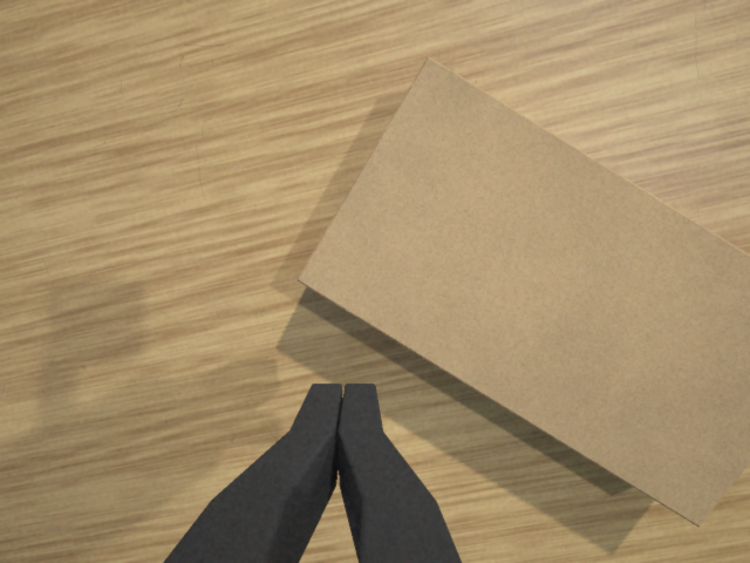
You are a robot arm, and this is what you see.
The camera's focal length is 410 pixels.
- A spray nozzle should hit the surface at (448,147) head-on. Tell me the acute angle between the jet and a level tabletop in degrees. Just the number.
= 90
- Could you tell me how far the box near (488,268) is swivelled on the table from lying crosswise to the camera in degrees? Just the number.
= 31
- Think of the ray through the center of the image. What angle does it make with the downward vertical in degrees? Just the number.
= 7
